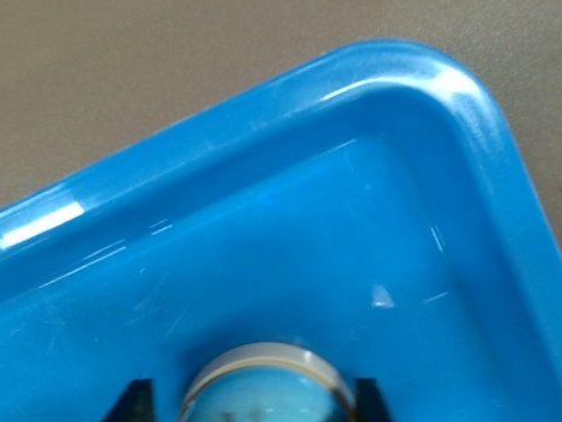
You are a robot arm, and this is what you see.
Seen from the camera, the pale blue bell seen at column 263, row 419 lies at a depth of 133 millimeters.
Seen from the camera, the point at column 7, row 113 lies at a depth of 164 millimeters.
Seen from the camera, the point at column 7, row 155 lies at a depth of 165 millimeters.
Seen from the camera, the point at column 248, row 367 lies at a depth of 150 millimeters.
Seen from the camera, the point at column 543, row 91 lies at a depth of 161 millimeters.
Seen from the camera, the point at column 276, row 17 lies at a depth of 161 millimeters.
